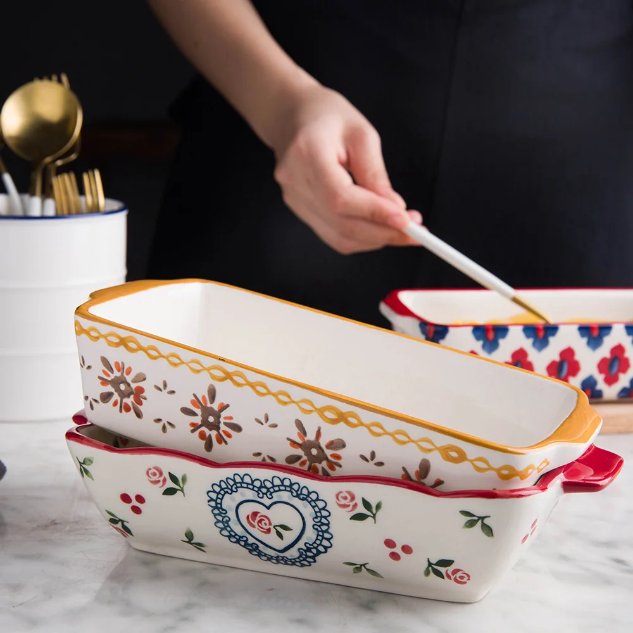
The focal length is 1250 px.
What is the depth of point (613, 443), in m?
0.75
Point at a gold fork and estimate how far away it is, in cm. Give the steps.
Position in the image: (94, 191)
Opposite edges: (90, 169), (96, 211)
Apparent size = √((96 − 90)² + (211 − 169)²) = 42 px
Real size ≈ 2.7 cm
Distance = focal length × real size / apparent size = 1250 × 2.7 / 42 = 80.4 cm
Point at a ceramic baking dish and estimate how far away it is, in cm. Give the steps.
Position in the image: (320, 515)
Opposite edges: (88, 492), (563, 545)
Apparent size = √((563 − 88)² + (545 − 492)²) = 478 px
Real size ≈ 20.4 cm
Distance = focal length × real size / apparent size = 1250 × 20.4 / 478 = 53.3 cm
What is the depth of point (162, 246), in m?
1.14
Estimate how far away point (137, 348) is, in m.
0.54
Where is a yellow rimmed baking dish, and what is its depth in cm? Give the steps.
Position in the image: (318, 390)
Opposite edges: (78, 344), (591, 439)
Apparent size = √((591 − 78)² + (439 − 344)²) = 522 px
Real size ≈ 22.9 cm
Distance = focal length × real size / apparent size = 1250 × 22.9 / 522 = 54.8 cm
